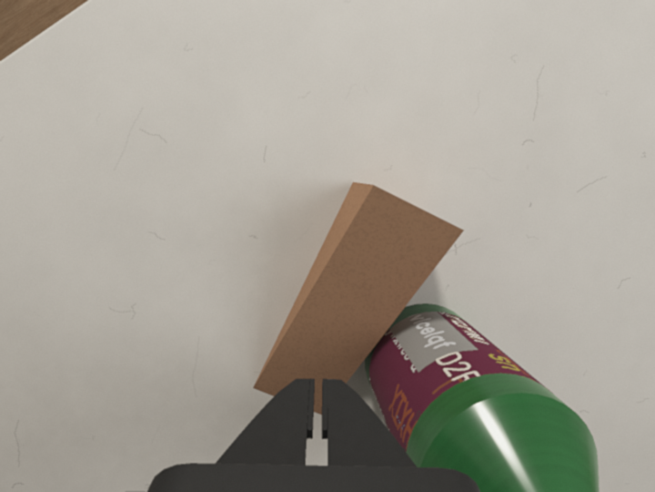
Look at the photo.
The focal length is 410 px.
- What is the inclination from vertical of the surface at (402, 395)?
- 0 degrees
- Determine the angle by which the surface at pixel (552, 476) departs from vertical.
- 37 degrees
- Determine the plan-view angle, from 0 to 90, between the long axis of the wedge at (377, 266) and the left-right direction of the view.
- 64 degrees
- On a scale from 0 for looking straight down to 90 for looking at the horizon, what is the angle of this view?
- 11 degrees
